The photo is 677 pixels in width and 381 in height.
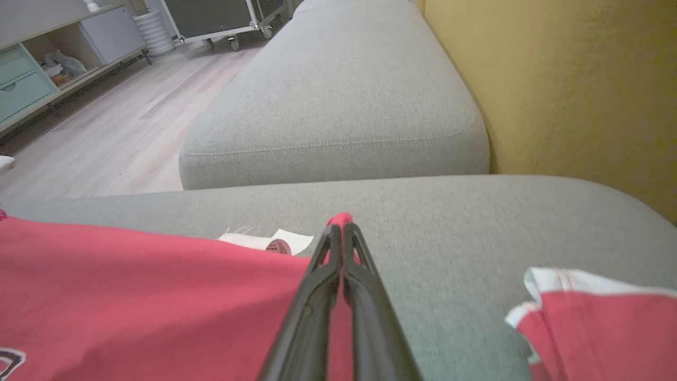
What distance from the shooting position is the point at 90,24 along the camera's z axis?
1818 mm

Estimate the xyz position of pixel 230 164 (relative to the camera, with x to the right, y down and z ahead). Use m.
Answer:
(-0.180, -0.078, 0.432)

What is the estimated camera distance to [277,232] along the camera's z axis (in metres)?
0.237

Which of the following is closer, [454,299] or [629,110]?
[454,299]

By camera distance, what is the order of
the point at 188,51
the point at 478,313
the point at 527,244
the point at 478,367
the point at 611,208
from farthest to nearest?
1. the point at 188,51
2. the point at 611,208
3. the point at 527,244
4. the point at 478,313
5. the point at 478,367

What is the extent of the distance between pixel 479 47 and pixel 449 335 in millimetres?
524

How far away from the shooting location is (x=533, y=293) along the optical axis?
0.139m

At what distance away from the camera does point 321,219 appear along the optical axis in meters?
0.243

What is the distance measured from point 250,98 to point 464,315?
507mm

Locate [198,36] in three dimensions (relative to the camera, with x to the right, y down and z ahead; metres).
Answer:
(-1.167, -1.455, 2.120)

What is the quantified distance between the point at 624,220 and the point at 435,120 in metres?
0.252

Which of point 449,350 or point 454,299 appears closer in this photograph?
point 449,350

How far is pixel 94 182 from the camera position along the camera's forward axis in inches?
42.57

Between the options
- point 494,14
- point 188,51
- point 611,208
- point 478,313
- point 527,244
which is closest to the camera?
point 478,313

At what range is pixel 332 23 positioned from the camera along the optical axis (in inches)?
32.05

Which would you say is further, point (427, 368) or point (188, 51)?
point (188, 51)

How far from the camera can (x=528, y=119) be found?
341mm

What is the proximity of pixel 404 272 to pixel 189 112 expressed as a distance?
1.612m

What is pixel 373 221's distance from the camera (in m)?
0.233

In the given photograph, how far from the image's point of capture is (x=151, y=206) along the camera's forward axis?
11.91 inches

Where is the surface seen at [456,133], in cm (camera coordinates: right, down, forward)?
(17.6, -11.6, 38.7)

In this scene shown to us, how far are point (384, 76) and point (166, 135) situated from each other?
123.3cm

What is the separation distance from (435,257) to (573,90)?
10.58 inches
